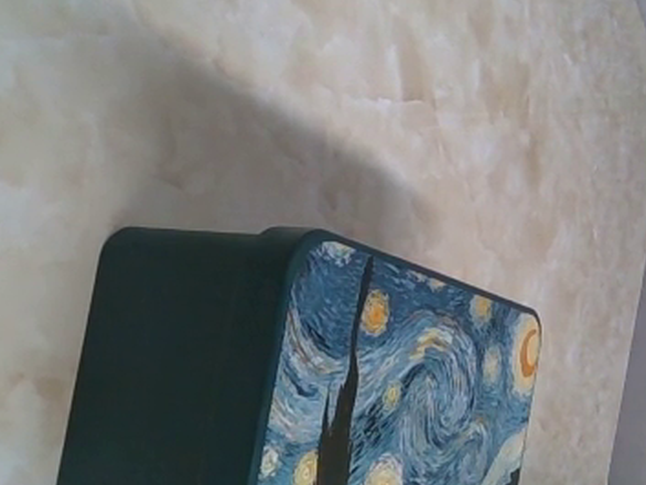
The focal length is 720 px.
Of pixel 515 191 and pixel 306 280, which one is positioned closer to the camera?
pixel 306 280

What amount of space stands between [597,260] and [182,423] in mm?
511

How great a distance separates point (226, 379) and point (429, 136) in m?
0.229

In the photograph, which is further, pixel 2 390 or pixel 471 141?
pixel 471 141

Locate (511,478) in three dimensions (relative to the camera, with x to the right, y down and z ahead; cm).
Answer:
(7.7, 9.6, 28.8)

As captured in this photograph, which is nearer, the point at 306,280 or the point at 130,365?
the point at 306,280

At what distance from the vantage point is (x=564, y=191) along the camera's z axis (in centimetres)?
53.6

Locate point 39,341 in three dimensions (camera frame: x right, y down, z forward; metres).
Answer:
(-0.080, 0.028, 0.199)

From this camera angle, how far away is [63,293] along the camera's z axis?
20.5 centimetres

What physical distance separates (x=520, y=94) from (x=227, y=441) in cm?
35.3

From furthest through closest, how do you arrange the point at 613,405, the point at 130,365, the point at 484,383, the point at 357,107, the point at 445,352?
the point at 613,405
the point at 357,107
the point at 484,383
the point at 445,352
the point at 130,365

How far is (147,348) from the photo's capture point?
192 millimetres

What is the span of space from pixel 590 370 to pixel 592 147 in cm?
19.2

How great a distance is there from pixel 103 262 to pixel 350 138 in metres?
0.137

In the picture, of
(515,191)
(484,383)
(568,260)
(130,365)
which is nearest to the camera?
(130,365)

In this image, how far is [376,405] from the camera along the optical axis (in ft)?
0.660

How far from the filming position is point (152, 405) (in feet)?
0.611

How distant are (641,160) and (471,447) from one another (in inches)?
21.24

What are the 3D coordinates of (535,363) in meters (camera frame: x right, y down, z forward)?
(0.088, 0.051, 0.299)

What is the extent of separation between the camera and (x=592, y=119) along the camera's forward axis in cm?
57.6

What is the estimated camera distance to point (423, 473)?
226mm

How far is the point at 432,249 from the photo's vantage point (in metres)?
0.379

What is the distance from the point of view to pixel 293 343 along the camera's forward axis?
0.558 ft
